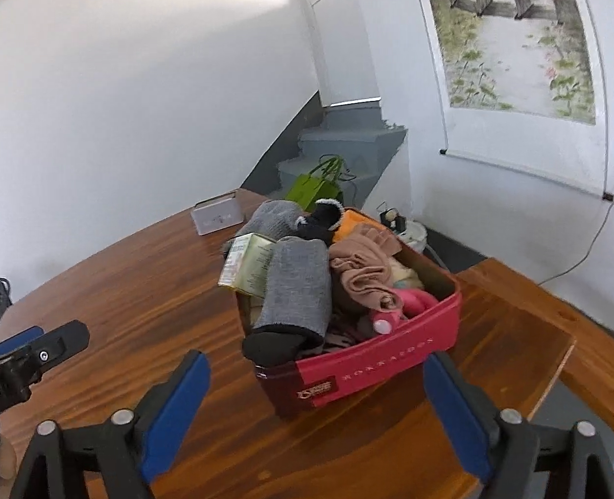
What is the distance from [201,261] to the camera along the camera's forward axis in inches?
20.53

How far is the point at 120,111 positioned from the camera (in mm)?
1507

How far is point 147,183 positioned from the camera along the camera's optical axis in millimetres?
1753

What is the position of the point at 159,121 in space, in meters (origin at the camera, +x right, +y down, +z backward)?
(-0.950, -0.842, -1.652)

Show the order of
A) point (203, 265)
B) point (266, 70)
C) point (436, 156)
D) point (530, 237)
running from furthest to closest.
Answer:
point (266, 70), point (436, 156), point (530, 237), point (203, 265)

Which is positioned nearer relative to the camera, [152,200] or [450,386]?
[450,386]

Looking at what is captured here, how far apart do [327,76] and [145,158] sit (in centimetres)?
137.6

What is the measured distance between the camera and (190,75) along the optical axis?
5.340 ft

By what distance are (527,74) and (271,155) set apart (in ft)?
5.636

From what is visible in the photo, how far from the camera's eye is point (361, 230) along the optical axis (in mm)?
280

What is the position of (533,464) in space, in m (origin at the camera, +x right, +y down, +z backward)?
(0.052, 0.048, -0.040)

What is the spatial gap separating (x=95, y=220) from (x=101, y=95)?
0.836 meters

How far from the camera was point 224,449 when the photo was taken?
0.637ft

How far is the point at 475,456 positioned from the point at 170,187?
81.63 inches

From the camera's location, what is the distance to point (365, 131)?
5.047 feet

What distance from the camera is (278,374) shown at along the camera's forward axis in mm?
192

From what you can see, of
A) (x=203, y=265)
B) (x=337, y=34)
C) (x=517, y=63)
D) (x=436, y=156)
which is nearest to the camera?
(x=203, y=265)

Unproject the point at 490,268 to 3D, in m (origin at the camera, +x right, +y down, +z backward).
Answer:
(0.562, 0.048, -0.797)

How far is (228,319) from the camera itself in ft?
1.149

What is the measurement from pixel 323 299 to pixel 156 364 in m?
0.226

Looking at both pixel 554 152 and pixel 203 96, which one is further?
pixel 203 96

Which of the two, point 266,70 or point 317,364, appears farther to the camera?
point 266,70
